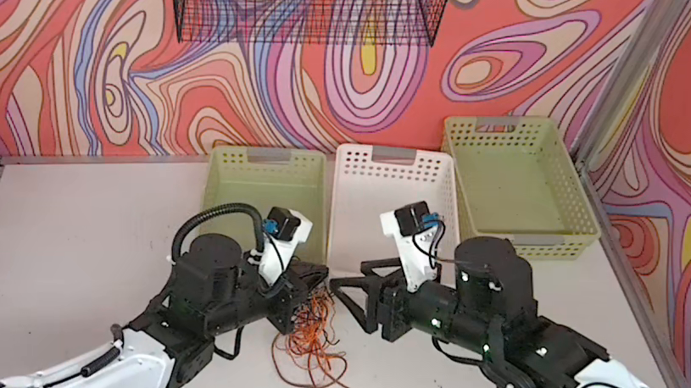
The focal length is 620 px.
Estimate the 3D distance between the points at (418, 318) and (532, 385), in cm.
13.9
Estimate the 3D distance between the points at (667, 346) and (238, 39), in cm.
88.8
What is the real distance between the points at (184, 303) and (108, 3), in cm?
60.3
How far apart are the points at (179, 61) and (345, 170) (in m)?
0.370
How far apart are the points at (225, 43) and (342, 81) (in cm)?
22.8
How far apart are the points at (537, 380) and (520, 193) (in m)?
0.715
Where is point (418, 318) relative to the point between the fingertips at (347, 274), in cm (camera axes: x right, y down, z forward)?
6.4, 3.9, -9.4
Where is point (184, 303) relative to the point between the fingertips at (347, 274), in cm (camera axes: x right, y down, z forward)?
-18.9, 2.2, -10.2
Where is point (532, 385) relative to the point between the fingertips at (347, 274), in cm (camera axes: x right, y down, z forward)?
14.0, 8.2, -20.2
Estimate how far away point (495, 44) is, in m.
1.106
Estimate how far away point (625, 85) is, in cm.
113.2
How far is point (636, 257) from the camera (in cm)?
112.3
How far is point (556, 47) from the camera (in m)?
1.116
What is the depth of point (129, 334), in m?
0.623
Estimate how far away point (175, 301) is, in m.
0.673
